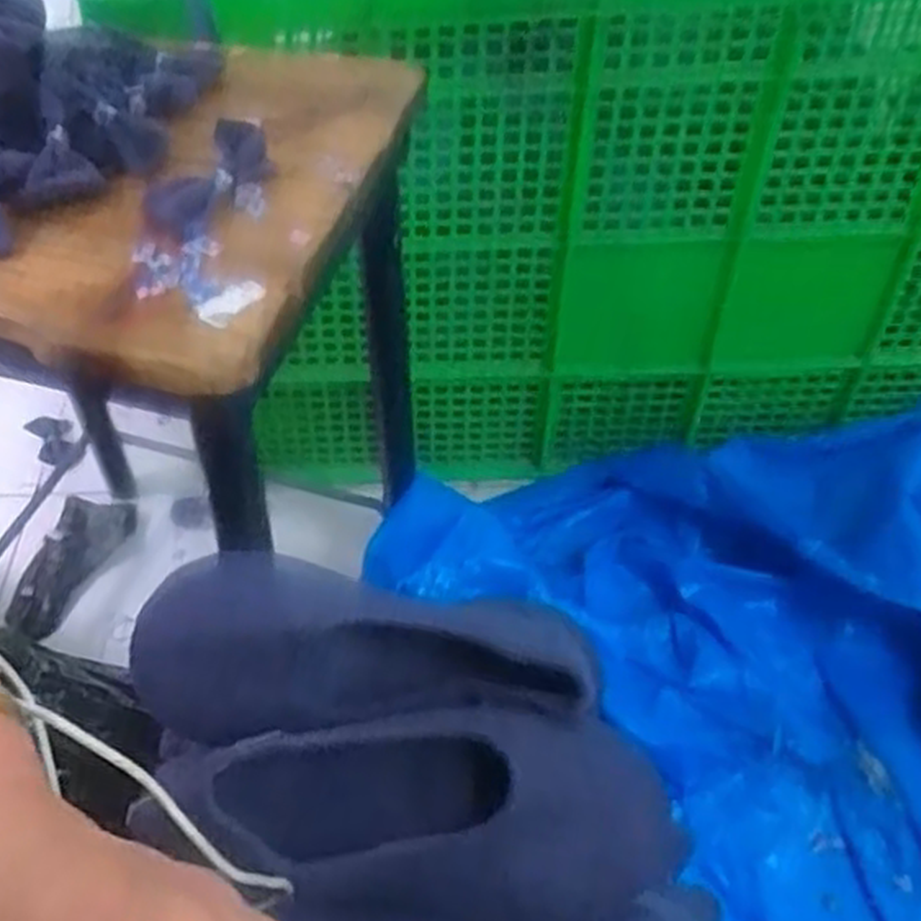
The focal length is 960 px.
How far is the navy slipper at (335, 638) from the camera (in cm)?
49.7
